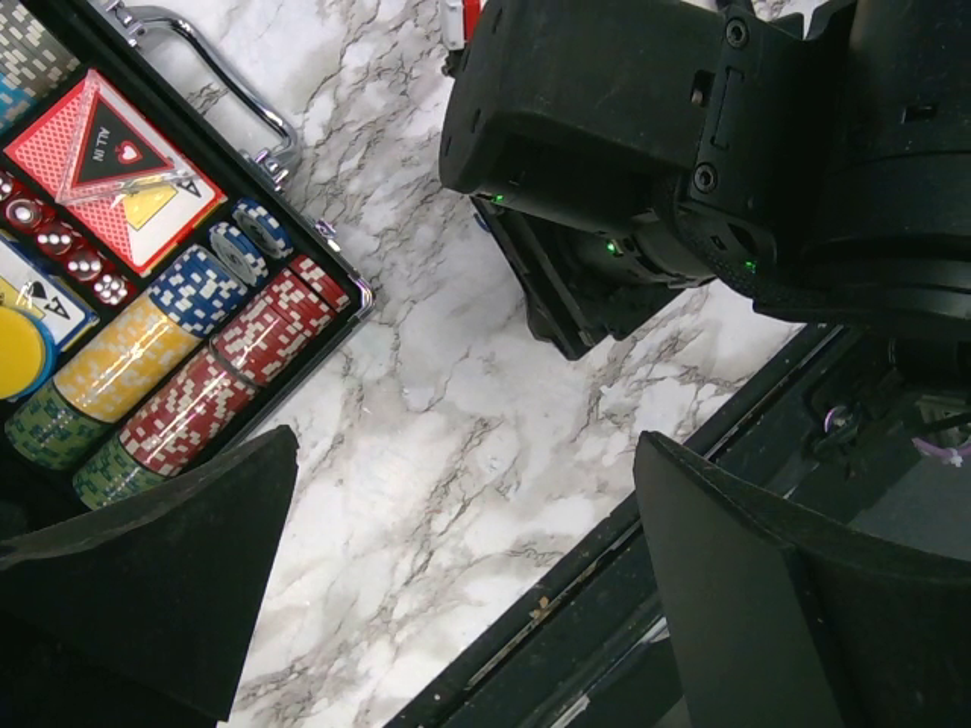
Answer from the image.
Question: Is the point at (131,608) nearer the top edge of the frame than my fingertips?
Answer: No.

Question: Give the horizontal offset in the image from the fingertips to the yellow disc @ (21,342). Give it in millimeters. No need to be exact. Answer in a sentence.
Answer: The lateral move that lines the hand up with the yellow disc @ (21,342) is 241 mm to the left.

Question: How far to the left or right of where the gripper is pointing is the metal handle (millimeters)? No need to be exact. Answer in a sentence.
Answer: In the left-right direction, the metal handle is displaced from the claw by 186 mm to the left.

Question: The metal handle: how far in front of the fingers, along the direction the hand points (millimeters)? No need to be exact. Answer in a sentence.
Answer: Counting only the direction the gripper points, the metal handle is ahead of the jaw tips by 262 mm.

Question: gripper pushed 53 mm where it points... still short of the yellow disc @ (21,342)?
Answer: yes

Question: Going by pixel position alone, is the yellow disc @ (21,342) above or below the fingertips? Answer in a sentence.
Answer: In the image, the yellow disc @ (21,342) is above the fingertips.

